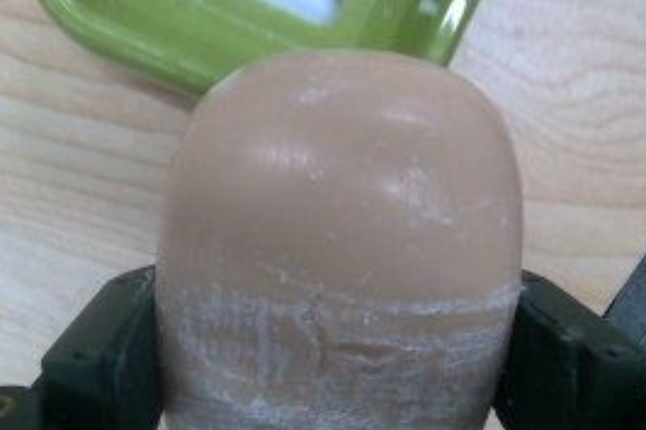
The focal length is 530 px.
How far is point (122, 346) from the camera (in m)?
0.069
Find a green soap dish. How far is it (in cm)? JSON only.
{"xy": [185, 37], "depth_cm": 11.5}
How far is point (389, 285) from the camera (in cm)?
7.1
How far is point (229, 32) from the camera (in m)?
0.117
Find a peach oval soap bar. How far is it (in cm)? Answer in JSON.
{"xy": [338, 287], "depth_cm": 7.1}
